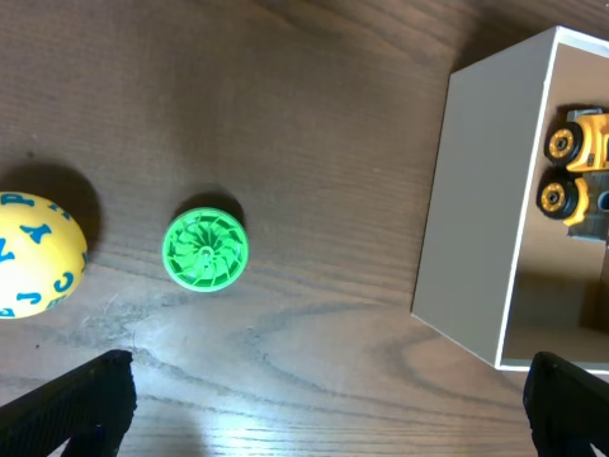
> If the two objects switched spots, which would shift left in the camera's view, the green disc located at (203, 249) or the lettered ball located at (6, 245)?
the green disc
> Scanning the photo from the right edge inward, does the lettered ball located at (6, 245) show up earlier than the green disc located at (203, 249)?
no
